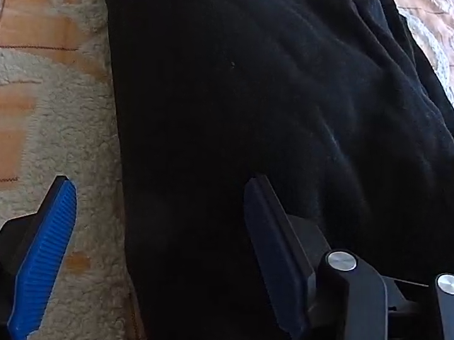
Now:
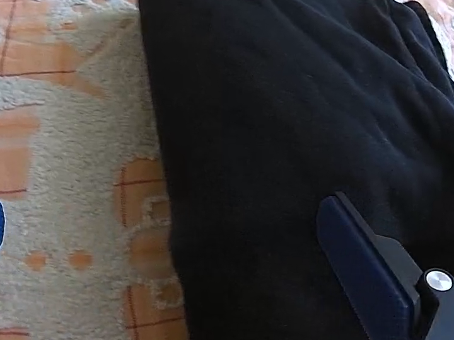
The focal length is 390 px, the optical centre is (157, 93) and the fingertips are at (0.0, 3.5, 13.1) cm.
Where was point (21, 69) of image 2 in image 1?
[17, 41]
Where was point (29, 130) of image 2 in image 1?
[23, 110]
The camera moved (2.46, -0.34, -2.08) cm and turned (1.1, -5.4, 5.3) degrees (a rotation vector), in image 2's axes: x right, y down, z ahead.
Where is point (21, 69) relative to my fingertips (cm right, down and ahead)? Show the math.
Same point in image 1: (17, 41)
Lens distortion: small
Corrected for the turn = (17, 41) rotated by (-1.1, 5.4, -5.3) degrees = (54, 61)
Disparity in x = 54 − 21 = 33 px
Pixels from centre = 54 − 157 = -103 px
Depth = (focal length × move right − pixels from centre × move ahead) ÷ disparity = (390 × 2.46 − (-103) × (-2.08)) ÷ 33 = (959.4 − 214.24) ÷ 33 = 745.16 ÷ 33 = 22.6 cm
Right of the camera ≈ -8.3 cm
Down from the camera ≈ -1.5 cm
Offset = (right, down, depth) − fingertips = (-8.3, -1.5, 22.6) − (0.0, 3.5, 13.1) = (-8.3, -5.0, 9.5) cm
Between the fingers? no
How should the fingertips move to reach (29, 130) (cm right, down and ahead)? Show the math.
Same point in image 1: (23, 110)
Lens distortion: small
Corrected for the turn = (23, 110) rotated by (-1.1, 5.4, -5.3) degrees = (65, 127)
Disparity in x = 65 − 29 = 36 px
Pixels from centre = 65 − 157 = -92 px
Depth = (focal length × move right − pixels from centre × move ahead) ÷ disparity = (390 × 2.46 − (-92) × (-2.08)) ÷ 36 = (959.4 − 191.36) ÷ 36 = 768.04 ÷ 36 = 21.3 cm
Right of the camera ≈ -7.3 cm
Down from the camera ≈ 2.1 cm
Offset = (right, down, depth) − fingertips = (-7.3, 2.1, 21.3) − (0.0, 3.5, 13.1) = (-7.3, -1.4, 8.2) cm
Between the fingers? no
